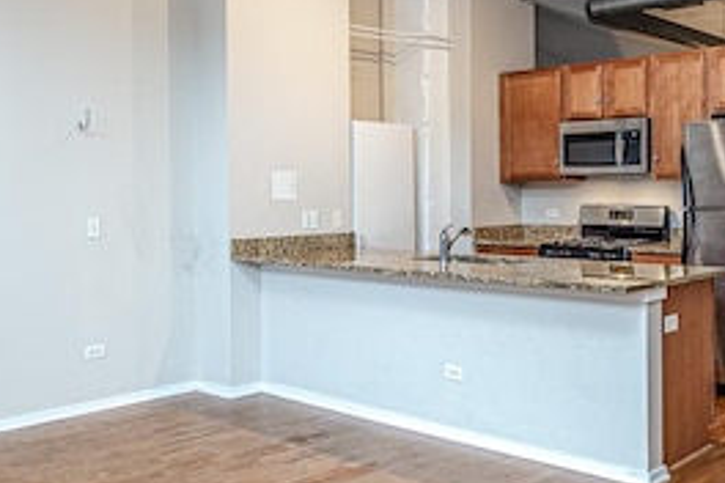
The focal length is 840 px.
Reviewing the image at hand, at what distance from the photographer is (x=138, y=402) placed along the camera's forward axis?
5.54 metres

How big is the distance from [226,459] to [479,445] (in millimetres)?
1233

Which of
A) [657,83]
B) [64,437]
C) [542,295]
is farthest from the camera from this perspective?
[657,83]

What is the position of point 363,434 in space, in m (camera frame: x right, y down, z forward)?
(0.04, 1.02, 4.61)

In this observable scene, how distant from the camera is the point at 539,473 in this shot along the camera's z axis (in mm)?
3844

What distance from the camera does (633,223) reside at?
6.36m

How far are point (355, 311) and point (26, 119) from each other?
2119 mm

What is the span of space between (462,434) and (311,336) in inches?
52.2

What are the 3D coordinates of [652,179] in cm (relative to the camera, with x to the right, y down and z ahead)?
(232, -49, 645)

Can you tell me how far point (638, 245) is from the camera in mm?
5885

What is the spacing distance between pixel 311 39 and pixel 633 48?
4075mm

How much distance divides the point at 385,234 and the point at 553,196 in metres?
1.76

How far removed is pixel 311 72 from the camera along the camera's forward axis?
18.9 feet

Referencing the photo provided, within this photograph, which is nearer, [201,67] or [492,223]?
[201,67]

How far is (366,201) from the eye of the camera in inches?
241

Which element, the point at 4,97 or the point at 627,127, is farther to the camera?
the point at 627,127

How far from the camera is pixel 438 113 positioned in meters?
6.74

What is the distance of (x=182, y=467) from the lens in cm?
426

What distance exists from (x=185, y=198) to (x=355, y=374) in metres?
1.65

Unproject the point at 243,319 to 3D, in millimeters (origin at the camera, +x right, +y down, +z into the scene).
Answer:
(-721, 488, 5624)

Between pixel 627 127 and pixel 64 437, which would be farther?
pixel 627 127

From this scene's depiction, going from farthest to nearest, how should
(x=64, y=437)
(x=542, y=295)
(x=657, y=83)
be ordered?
(x=657, y=83)
(x=64, y=437)
(x=542, y=295)

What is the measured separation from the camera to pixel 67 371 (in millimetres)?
5287
